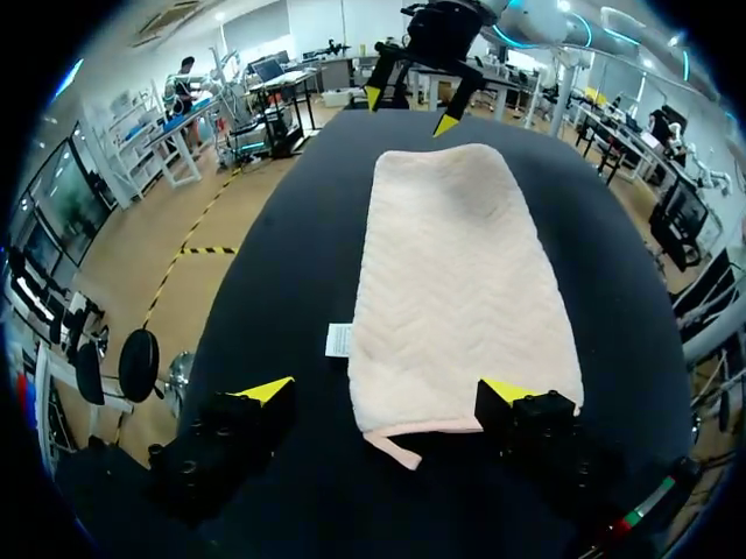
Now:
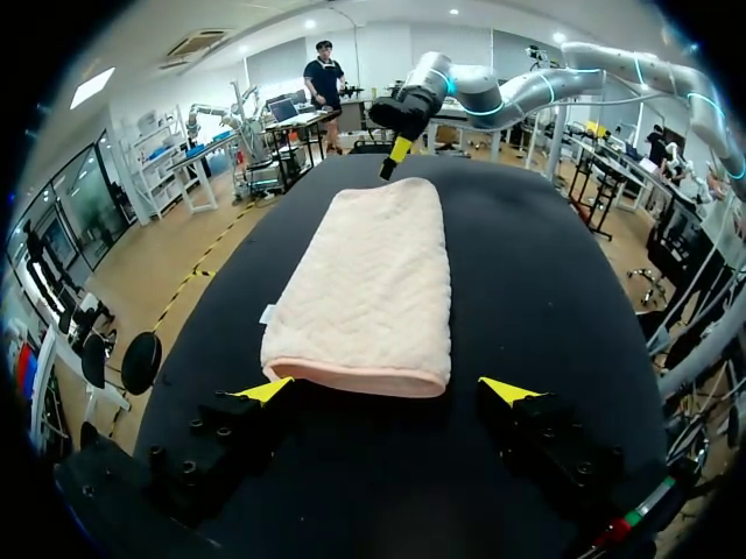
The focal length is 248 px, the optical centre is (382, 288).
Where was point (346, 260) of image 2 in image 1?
[431, 252]
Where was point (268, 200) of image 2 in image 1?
[255, 165]
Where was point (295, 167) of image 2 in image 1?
[282, 128]
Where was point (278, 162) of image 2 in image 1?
[264, 124]
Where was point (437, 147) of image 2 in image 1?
[437, 103]
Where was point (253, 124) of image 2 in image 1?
[235, 87]
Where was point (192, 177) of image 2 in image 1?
[172, 151]
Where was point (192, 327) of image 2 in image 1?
[211, 361]
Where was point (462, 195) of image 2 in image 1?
[514, 165]
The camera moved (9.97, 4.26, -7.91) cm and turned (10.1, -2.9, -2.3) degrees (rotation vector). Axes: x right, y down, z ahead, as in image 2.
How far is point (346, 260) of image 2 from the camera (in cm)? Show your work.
In image 1: (431, 252)
Lens distortion: small
With the camera's turn undone = (431, 252) rotated by (-10.1, 2.9, 2.3) degrees = (444, 298)
Parallax in x = 444 - 346 = 98 px
Pixels from centre = 444 - 382 = 62 px
Depth = (focal length · move right - pixels from centre · move ahead) / parallax = (248 · 9.97 - 62 · (-7.91)) / 98 = (2472.56 - (-490.42)) / 98 = 2962.98 / 98 = 30.2 cm
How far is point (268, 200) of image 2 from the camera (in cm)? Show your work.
In image 1: (255, 165)
Lens distortion: too large to triangulate
Estimated depth ≈ 208.9 cm
